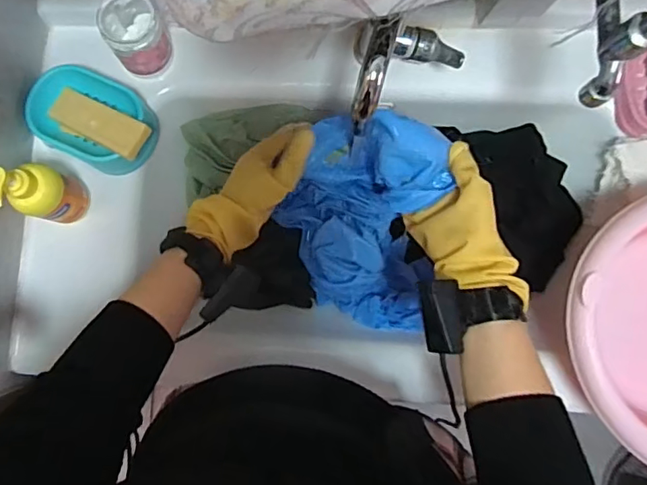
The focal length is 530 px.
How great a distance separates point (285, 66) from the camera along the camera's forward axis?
2.349 ft

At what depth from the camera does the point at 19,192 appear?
0.54 metres

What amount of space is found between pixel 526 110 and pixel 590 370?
368 millimetres

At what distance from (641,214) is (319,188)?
0.36m

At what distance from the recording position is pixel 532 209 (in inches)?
30.43

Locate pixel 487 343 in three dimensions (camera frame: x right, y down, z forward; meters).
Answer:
(0.148, 0.091, 0.530)

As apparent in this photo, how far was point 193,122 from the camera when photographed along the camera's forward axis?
29.92 inches

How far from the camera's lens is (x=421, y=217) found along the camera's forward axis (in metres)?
0.60

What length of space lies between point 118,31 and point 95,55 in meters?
0.10

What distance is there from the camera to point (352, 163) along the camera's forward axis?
64.8 cm

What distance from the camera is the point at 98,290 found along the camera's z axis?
2.276 ft

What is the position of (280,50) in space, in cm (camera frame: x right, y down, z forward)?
(-5.9, -26.1, 70.2)

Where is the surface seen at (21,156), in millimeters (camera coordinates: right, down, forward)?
(-399, -114, 648)

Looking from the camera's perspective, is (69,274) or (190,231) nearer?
(190,231)

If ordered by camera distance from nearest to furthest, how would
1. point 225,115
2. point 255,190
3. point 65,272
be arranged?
point 255,190 < point 65,272 < point 225,115

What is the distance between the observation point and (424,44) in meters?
0.66

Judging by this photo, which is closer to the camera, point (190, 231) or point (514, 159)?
point (190, 231)

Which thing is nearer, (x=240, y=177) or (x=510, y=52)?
(x=240, y=177)

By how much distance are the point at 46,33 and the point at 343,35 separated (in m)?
0.41

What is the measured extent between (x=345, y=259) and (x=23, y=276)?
1.412 feet

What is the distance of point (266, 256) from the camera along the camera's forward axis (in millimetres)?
716

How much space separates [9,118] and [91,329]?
0.34m

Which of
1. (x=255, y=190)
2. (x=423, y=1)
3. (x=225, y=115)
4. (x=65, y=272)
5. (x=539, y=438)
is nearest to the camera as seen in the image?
(x=423, y=1)
